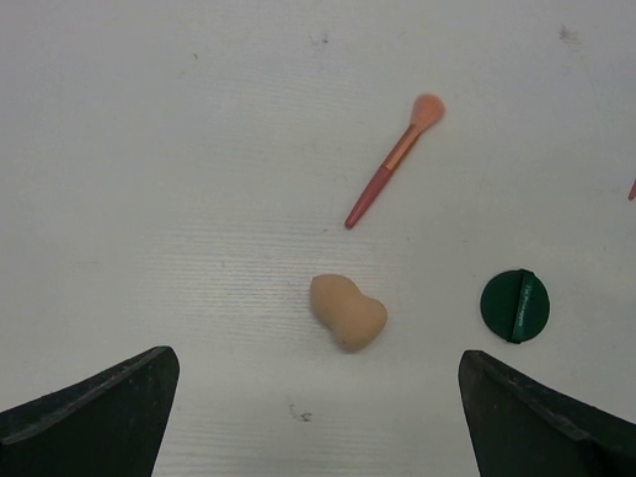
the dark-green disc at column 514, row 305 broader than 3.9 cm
yes
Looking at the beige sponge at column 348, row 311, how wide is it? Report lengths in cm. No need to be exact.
3
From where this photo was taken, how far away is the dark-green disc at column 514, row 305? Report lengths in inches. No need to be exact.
13
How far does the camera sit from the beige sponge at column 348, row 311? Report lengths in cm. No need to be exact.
30
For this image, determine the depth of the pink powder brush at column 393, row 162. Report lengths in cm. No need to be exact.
34
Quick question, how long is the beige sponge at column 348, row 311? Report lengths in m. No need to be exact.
0.06
